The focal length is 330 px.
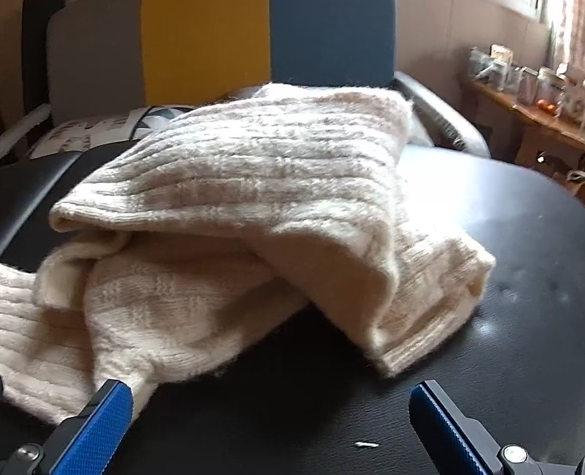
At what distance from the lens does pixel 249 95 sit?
0.853 meters

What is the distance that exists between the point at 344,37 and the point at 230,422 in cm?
101.0

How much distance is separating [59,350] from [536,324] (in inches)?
15.84

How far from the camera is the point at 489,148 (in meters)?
1.211

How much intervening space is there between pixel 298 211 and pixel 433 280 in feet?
0.356

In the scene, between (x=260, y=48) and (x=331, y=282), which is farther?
(x=260, y=48)

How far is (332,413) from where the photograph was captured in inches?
7.37

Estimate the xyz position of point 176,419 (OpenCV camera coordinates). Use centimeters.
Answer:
(-7.2, 11.3, 17.8)

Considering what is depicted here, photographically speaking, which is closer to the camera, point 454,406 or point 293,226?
point 454,406

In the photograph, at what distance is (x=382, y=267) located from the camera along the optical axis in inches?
6.87

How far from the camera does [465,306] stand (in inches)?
9.15

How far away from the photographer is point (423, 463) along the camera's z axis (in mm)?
160

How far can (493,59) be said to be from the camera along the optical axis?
0.980m

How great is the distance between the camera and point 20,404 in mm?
150

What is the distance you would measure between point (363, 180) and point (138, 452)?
0.213 metres

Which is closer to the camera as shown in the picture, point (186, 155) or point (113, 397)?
point (113, 397)

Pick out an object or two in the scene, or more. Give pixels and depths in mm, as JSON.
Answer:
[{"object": "sweater", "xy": [249, 228], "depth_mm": 186}]

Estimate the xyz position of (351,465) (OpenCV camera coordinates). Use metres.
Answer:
(0.037, 0.132, 0.161)
